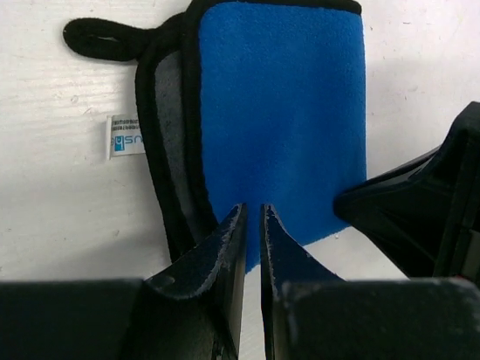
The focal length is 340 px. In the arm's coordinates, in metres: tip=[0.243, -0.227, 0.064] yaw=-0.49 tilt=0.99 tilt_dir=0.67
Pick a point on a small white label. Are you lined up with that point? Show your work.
Small white label: pixel (125, 141)
Where the gripper would land if it went straight down: (219, 200)
Offset right in the image ≈ -0.045 m
Offset up in the image ≈ 0.031 m
Image right, in the arm's axes = (cos(yaw), sin(yaw)) = (cos(-0.49), sin(-0.49)) = (0.882, -0.471)
Image up, in the arm's axes = (-sin(yaw), cos(yaw)) = (0.471, 0.882)
Move = offset right × image right + offset up × image up = -0.045 × (0.882, -0.471) + 0.031 × (0.471, 0.882) = (-0.025, 0.049) m
New position = tip + move = (0.243, -0.227) + (-0.025, 0.049) = (0.218, -0.178) m
Distance to move = √((-0.025)² + 0.049²) = 0.055 m
Lined up (within 0.02 m)? 0.055 ≥ 0.02, so no
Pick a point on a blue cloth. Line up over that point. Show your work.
Blue cloth: pixel (282, 95)
Where the gripper would land if it went straight down: (219, 200)
Offset right in the image ≈ 0.037 m
Offset up in the image ≈ 0.060 m
Image right, in the arm's axes = (cos(yaw), sin(yaw)) = (cos(-0.49), sin(-0.49)) = (0.882, -0.471)
Image up, in the arm's axes = (-sin(yaw), cos(yaw)) = (0.471, 0.882)
Move = offset right × image right + offset up × image up = 0.037 × (0.882, -0.471) + 0.060 × (0.471, 0.882) = (0.061, 0.035) m
New position = tip + move = (0.243, -0.227) + (0.061, 0.035) = (0.304, -0.192) m
Distance to move = √(0.061² + 0.035²) = 0.070 m
Lined up before moving (within 0.02 m)? 0.070 ≥ 0.02, so no
